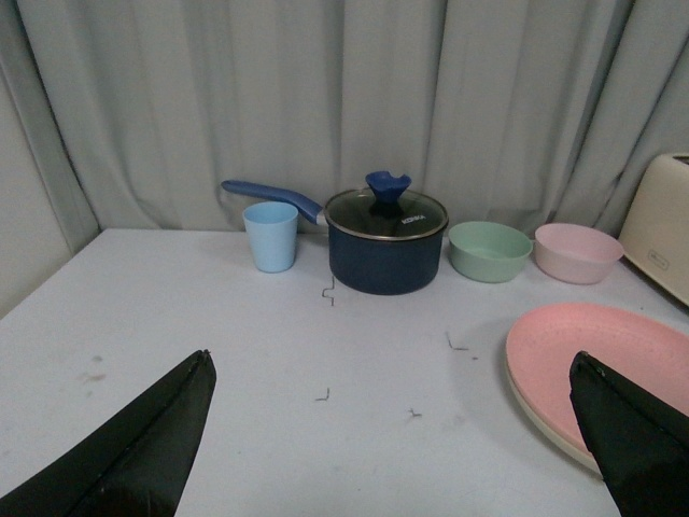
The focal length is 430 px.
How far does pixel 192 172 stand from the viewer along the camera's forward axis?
64.7 centimetres

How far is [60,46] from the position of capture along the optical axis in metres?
0.544

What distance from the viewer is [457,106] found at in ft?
1.888

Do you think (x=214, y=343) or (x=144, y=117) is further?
(x=144, y=117)

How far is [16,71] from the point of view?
535 millimetres

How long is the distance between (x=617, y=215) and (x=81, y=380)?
2.510 feet

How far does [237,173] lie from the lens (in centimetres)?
65.0

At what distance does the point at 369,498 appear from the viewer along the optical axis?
341mm

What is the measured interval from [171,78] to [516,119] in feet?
1.546

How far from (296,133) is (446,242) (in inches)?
11.39

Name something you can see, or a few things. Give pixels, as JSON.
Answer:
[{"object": "pink plate", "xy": [604, 354]}]

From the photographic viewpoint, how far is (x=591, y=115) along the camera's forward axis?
1.976 ft

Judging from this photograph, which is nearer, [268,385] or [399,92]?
[268,385]

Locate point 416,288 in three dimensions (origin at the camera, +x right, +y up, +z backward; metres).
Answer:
(0.097, -0.032, -0.585)

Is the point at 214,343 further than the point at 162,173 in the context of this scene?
No

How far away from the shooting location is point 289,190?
2.099ft

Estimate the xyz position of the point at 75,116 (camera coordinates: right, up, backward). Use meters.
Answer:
(-0.376, 0.207, -0.596)

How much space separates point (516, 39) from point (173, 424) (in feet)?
1.957
